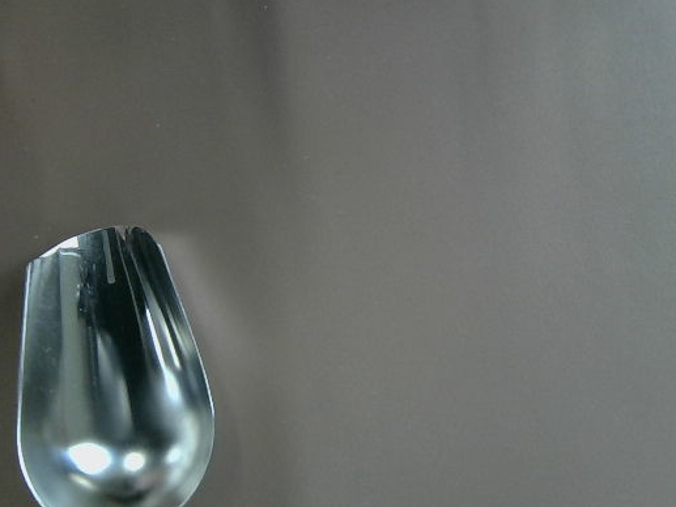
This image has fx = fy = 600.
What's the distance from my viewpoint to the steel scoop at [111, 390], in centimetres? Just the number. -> 30.6
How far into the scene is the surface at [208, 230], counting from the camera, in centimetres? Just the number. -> 32.0
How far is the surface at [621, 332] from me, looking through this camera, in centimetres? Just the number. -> 31.7
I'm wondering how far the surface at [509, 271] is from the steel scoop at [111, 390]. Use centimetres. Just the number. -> 21.1
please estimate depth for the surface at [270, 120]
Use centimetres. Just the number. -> 31.3
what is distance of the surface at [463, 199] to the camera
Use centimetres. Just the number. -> 31.3
